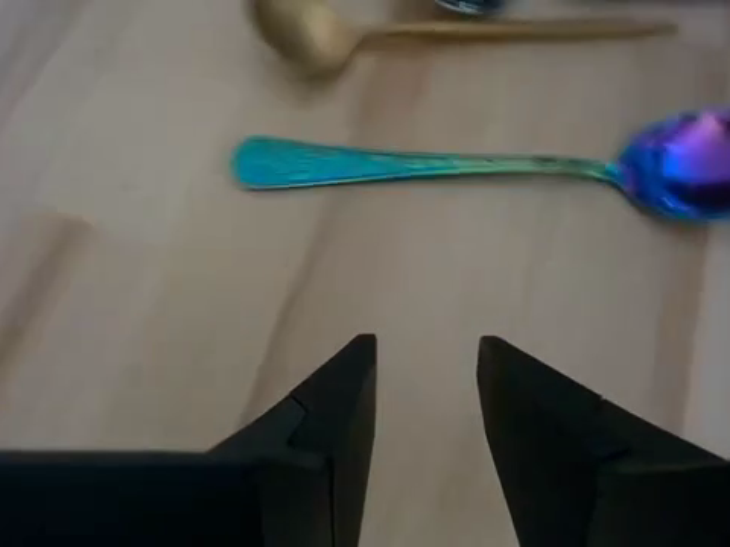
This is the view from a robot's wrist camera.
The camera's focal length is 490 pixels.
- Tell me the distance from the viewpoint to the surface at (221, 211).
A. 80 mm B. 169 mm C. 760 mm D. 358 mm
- B
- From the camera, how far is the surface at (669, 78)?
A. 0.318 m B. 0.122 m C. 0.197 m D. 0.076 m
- C
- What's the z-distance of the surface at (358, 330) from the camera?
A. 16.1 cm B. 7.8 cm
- A
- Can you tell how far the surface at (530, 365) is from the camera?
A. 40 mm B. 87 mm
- B
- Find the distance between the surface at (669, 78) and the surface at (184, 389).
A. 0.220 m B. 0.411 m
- A
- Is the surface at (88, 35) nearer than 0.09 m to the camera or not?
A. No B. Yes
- A
